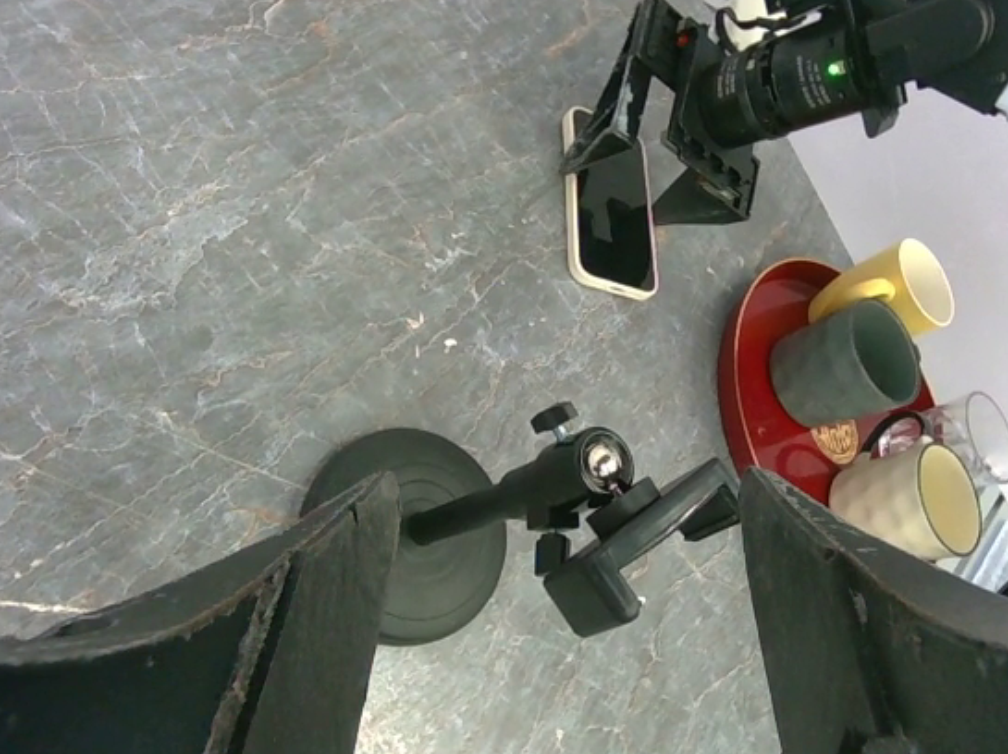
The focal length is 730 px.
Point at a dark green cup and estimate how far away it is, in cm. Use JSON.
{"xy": [848, 366], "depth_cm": 54.2}
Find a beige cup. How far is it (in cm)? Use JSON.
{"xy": [912, 499], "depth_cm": 53.7}
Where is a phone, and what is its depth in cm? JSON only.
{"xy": [609, 209], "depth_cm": 54.4}
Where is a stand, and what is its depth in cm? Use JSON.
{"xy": [428, 588], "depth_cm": 36.6}
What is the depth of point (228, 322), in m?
0.364
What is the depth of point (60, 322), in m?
0.320
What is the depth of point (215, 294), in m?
0.364
